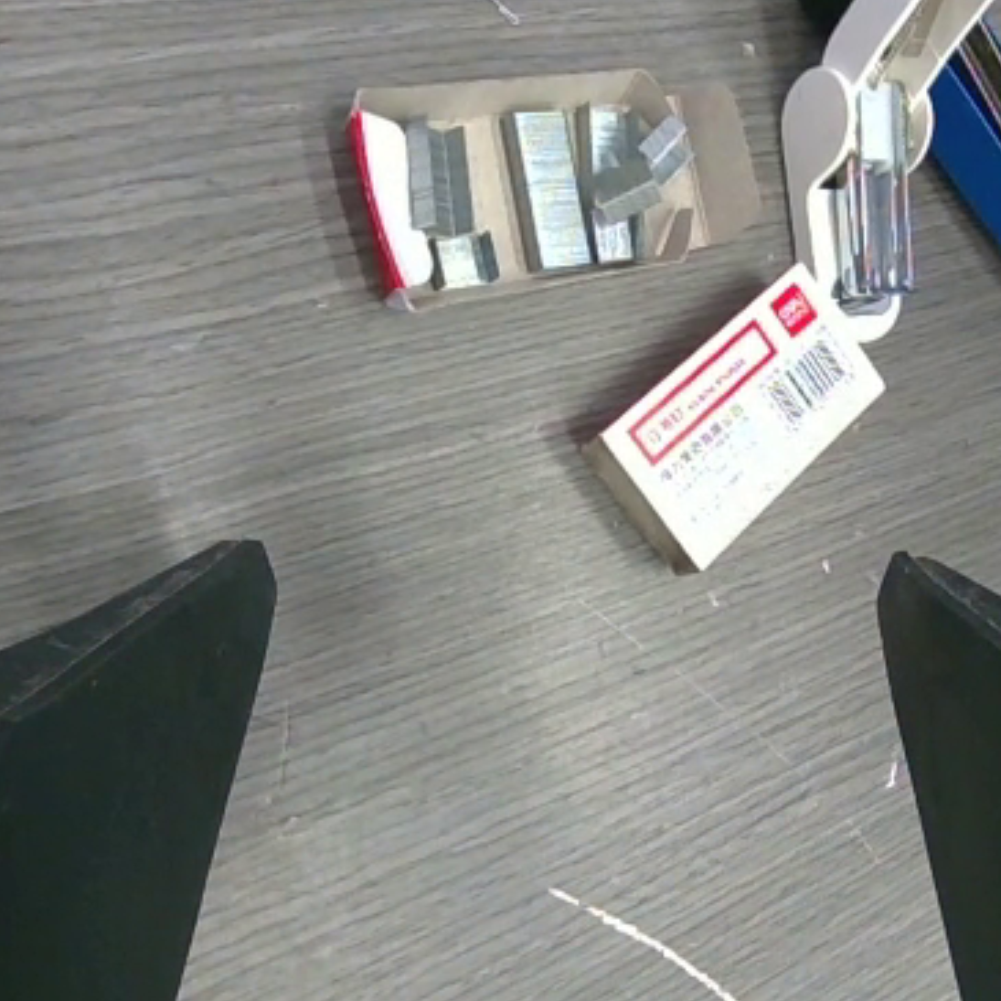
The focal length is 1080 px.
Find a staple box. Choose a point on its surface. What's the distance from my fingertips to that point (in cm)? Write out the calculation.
Where the fingertips would meet: pixel (571, 568), depth ≈ 14.9 cm
Staple box: pixel (739, 415), depth ≈ 24.0 cm
Ahead = object depth - fingertip depth = 24.0 - 14.9 = 9.1 cm
Right of the fingertips ≈ 3.6 cm
Down from the fingertips ≈ -2.4 cm
Straight-line distance = √(ahead² + right² + down²) = √(9.1² + 3.6² + (-2.4)²) = 10.1 cm
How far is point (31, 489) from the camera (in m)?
0.189
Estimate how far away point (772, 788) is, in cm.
25.8
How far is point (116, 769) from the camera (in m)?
0.102
